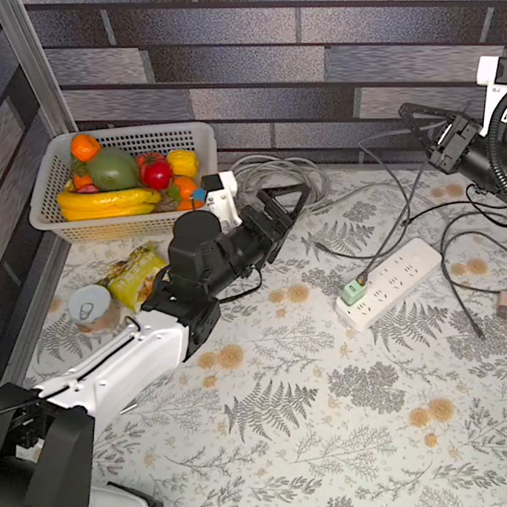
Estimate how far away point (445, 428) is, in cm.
86.7
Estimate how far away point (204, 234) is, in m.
0.638
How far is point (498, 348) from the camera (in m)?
0.955
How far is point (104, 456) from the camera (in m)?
0.836
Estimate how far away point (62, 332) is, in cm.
97.5
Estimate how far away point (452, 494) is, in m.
0.804
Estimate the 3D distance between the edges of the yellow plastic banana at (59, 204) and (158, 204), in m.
0.196
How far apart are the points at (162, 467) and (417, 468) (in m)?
0.393
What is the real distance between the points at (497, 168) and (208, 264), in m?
0.357
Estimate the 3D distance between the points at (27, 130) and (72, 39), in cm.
19.7
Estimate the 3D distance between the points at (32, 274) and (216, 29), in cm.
60.3
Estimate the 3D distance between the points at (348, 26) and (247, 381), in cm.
67.4
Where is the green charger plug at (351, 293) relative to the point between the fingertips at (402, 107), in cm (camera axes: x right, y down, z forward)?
-4.5, 26.9, 26.9
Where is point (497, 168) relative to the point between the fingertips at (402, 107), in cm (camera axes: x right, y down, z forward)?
9.7, 8.2, -6.4
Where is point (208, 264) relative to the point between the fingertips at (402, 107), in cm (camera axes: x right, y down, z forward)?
-23.9, 19.4, -1.9
